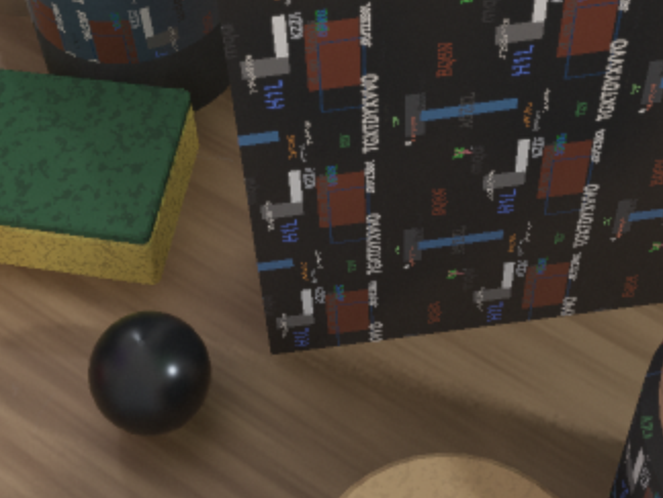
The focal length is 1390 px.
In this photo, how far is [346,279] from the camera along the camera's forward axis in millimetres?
471

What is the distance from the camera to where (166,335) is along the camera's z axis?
1.533 feet

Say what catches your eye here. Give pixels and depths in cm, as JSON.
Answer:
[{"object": "ball", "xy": [150, 374], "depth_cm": 46.0}, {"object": "sponge", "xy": [43, 171], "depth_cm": 51.3}]

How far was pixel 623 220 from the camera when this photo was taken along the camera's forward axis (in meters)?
0.46

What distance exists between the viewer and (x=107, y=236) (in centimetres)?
49.9
